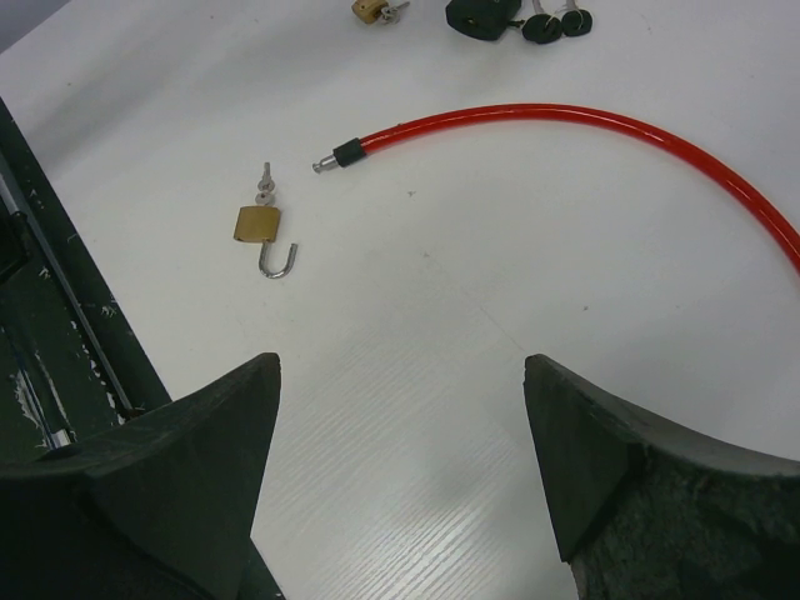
Question: How far does the hand have to reach forward to get level with the black padlock at [481, 19]?
Answer: 0.403 metres

Question: Which way should the end effector shift to line up with the black padlock at [481, 19], left or right?
Answer: right

